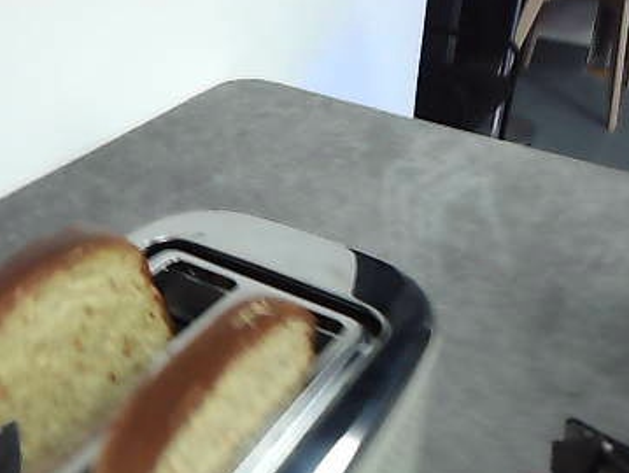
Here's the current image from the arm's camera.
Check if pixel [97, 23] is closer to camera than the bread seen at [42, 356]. nope
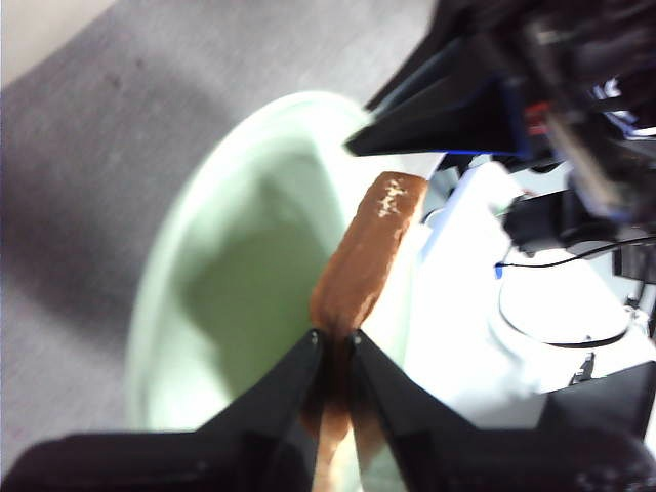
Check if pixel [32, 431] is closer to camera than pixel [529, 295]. yep
